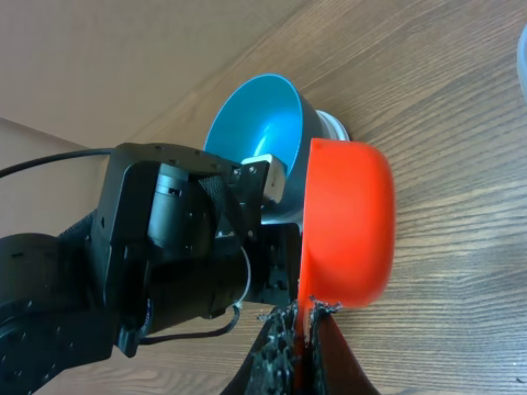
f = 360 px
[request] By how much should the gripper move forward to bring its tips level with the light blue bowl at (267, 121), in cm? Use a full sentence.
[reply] To be level with the light blue bowl at (267, 121), the gripper must still advance 38.2 centimeters.
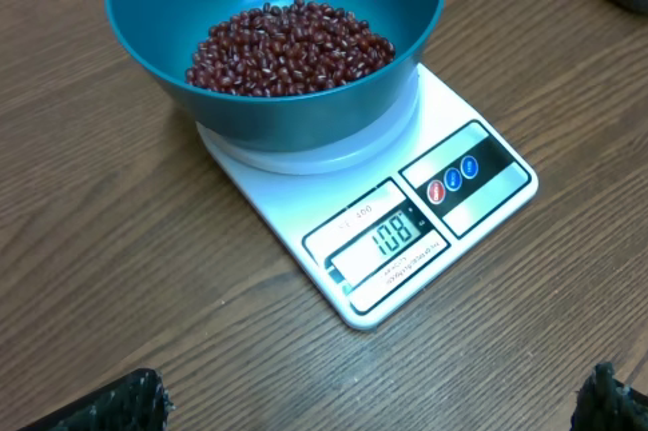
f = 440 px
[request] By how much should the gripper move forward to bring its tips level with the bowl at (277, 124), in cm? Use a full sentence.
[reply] To be level with the bowl at (277, 124), the gripper must still advance 13.2 centimeters.
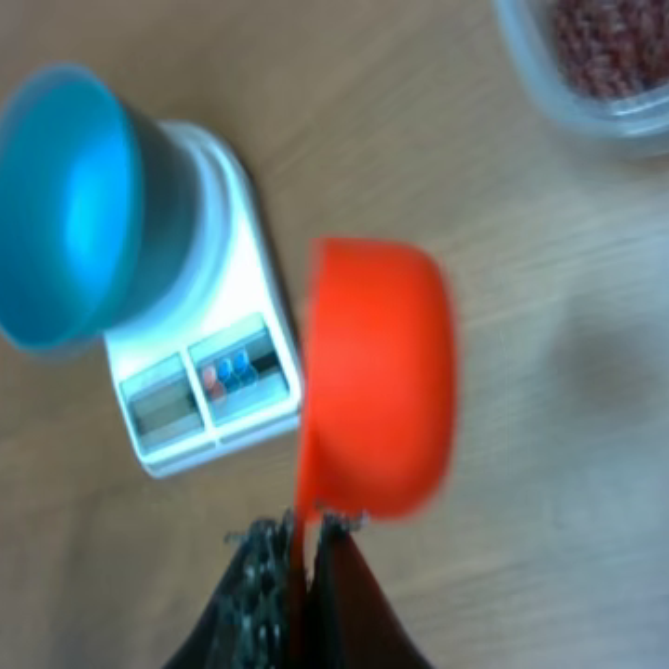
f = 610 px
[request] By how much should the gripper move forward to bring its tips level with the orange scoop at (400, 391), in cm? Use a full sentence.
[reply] To be level with the orange scoop at (400, 391), the gripper must still advance 1.4 centimeters.
